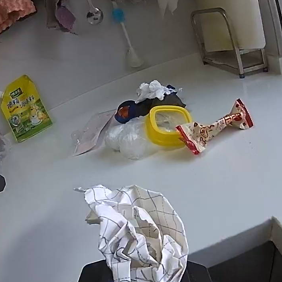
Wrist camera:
I want to know how far the white tissue at (153,90) is from the camera.
Answer: 42.7 centimeters.
Along the viewing direction, how far away is the crumpled checked paper at (143,232)?
Answer: 9.3 centimeters.
How much more distant than the blue-orange scrap at (129,110) is the yellow seasoning pouch at (25,108)?
Answer: 19.6 centimeters.
Estimate the camera's range to the yellow lid at (167,126).
Answer: 34.8 centimeters.
Less than 4.8 centimeters from the camera: is that where the surface at (139,227) is? Reply YES or NO.
Answer: NO.
